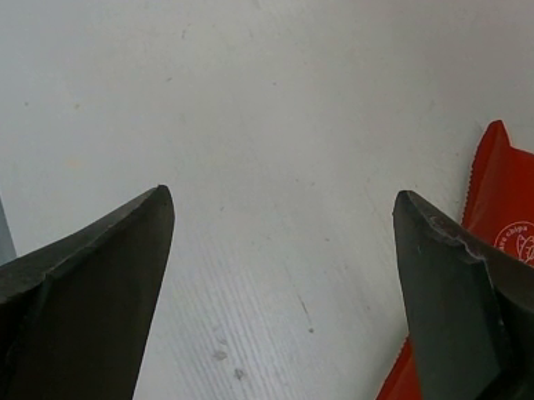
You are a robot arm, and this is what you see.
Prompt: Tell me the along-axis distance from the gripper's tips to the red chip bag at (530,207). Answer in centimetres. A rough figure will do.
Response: 6 centimetres

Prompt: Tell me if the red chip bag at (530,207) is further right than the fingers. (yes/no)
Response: yes

